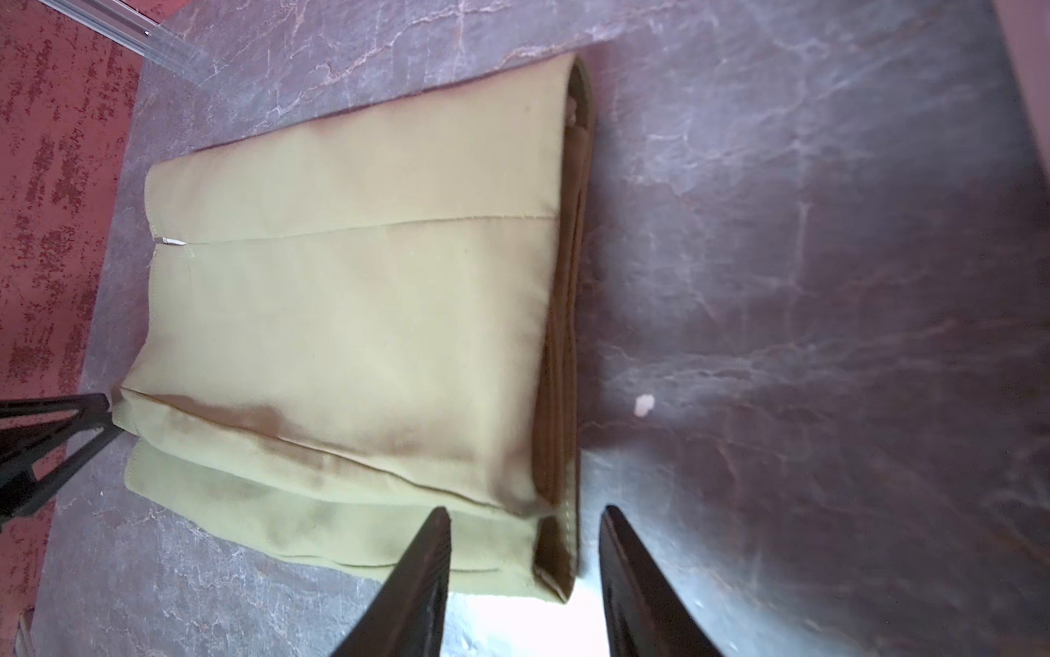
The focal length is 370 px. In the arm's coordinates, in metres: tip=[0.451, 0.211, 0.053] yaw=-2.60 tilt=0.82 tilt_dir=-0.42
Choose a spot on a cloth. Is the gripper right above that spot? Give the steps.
Cloth: pixel (348, 386)
Spot straight below the gripper: (569, 503)
Error right in the picture ≈ -0.095 m
Error up in the picture ≈ 0.035 m
Picture right, in the arm's axes = (cos(yaw), sin(yaw)) = (cos(-2.60), sin(-2.60)) = (-0.857, -0.516)
Picture up, in the arm's axes = (-sin(yaw), cos(yaw)) = (0.516, -0.857)
Move = error right × picture right + error up × picture up = -0.095 × (-0.857, -0.516) + 0.035 × (0.516, -0.857) = (0.099, 0.019) m
Target = tip + move = (0.451, 0.211) + (0.099, 0.019) = (0.550, 0.230) m
Distance to move = √(0.099² + 0.019²) = 0.101 m
Lined up (within 0.02 m)? 0.101 ≥ 0.02, so no
